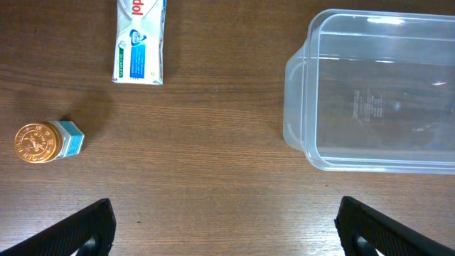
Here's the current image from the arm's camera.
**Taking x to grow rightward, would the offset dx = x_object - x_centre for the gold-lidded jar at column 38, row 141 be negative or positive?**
negative

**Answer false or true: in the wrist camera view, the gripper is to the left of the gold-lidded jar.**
false

